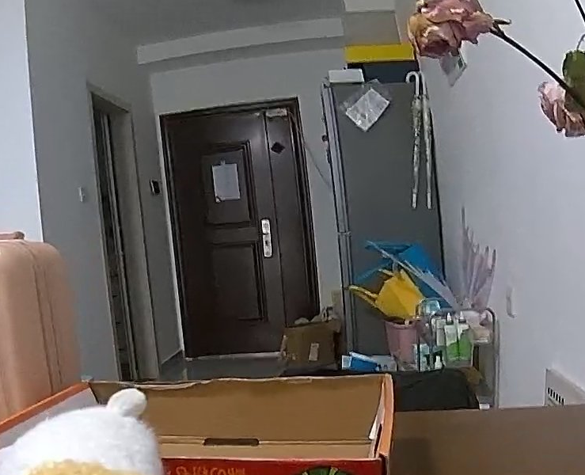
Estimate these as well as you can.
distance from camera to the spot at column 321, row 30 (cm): 458
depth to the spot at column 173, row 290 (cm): 483
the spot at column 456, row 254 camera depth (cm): 273
